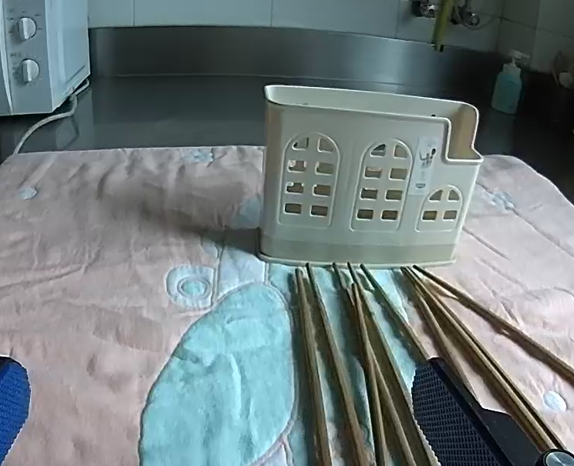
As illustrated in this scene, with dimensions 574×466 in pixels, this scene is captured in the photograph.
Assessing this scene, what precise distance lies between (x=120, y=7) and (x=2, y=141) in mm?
513

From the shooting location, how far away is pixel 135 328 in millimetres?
324

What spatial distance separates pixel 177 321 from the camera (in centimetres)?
33.6

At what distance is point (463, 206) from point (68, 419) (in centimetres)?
36.1

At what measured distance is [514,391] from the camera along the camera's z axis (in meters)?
0.304

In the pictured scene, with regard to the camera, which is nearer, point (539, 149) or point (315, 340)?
point (315, 340)

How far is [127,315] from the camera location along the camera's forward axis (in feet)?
1.100

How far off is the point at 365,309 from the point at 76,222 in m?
0.286

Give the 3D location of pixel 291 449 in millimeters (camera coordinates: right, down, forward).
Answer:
(5, 127, 260)

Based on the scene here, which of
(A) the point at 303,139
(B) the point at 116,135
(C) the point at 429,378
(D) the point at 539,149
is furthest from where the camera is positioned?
(D) the point at 539,149

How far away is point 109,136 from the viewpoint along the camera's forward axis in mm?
673

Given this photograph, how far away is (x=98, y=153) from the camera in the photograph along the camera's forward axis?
1.924 feet

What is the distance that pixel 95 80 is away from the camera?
0.996 meters

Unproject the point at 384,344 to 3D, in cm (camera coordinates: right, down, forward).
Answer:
(7.2, 8.0, 33.4)

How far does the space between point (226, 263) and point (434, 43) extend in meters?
1.011

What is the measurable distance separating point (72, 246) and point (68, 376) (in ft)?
0.522

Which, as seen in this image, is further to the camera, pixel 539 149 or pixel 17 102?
pixel 539 149

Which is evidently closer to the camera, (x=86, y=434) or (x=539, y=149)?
(x=86, y=434)

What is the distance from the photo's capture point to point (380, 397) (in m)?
0.297

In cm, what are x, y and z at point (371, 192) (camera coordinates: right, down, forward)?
(7.0, -3.4, 39.0)

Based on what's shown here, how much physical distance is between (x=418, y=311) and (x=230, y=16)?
2.993ft

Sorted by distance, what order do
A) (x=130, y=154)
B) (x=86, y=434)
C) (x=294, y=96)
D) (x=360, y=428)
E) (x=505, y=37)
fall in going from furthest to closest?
1. (x=505, y=37)
2. (x=130, y=154)
3. (x=294, y=96)
4. (x=360, y=428)
5. (x=86, y=434)

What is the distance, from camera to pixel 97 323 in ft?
1.065
